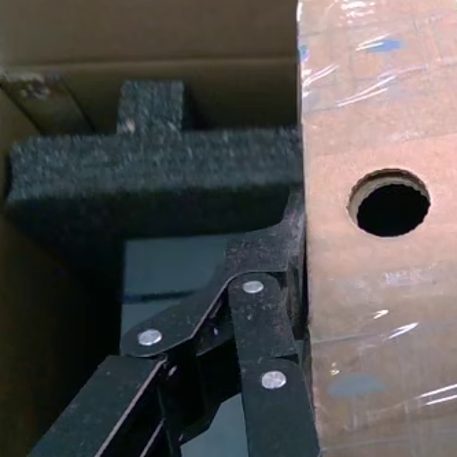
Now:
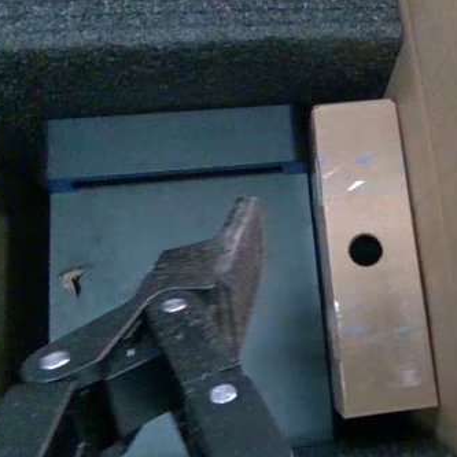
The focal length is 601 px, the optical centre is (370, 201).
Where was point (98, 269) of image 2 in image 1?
hidden
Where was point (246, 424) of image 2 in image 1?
on the gripper
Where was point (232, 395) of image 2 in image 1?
on the gripper
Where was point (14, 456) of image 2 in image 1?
on the gripper
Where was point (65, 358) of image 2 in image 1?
on the gripper
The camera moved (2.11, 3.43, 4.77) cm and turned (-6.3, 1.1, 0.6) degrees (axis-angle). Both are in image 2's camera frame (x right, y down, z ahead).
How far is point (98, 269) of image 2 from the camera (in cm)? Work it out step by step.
Same point in image 1: hidden, so can't triangulate
Estimated depth ≈ 38.6 cm
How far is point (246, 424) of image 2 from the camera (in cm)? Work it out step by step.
Same point in image 1: it moves with the camera, so can't triangulate
Estimated depth ≈ 8.0 cm
